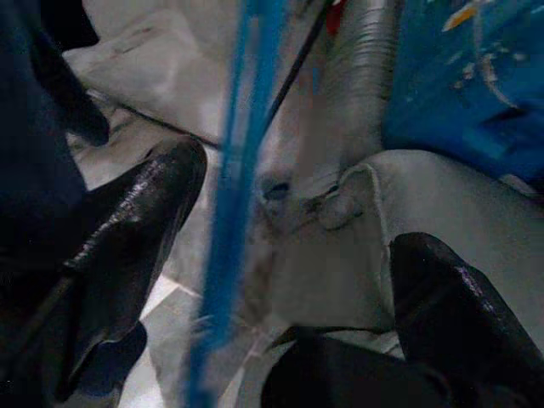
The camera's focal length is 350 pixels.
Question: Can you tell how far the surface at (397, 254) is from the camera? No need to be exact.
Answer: 10 cm

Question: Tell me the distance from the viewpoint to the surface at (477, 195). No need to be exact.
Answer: 40 cm

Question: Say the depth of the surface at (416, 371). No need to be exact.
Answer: 4 cm

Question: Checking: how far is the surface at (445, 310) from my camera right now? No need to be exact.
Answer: 8 cm

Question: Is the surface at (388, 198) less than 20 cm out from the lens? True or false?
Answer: False

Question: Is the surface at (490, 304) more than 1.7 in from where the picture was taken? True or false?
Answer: True

